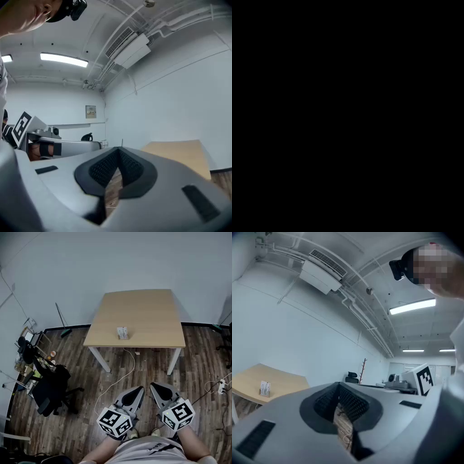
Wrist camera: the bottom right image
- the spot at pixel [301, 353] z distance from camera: 1.2 metres
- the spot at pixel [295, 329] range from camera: 1.1 metres
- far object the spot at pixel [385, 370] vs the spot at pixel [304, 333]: the spot at pixel [385, 370]
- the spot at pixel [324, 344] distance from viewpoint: 1.5 metres
